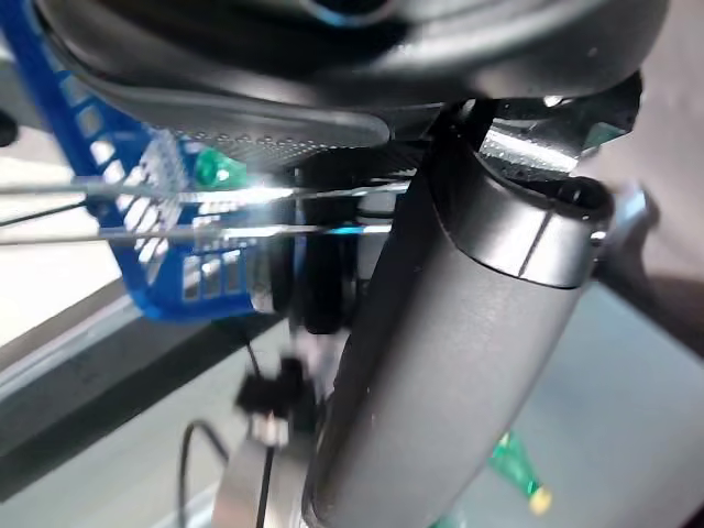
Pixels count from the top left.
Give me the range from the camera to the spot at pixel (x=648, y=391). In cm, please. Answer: 72.8
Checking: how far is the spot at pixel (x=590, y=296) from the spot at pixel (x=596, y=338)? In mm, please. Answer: 108
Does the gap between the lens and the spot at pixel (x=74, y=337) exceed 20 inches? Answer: yes
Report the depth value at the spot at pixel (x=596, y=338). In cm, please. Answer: 80.7
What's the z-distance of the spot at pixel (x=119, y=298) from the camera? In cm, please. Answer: 74.7
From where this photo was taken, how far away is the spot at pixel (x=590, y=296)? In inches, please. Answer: 34.0
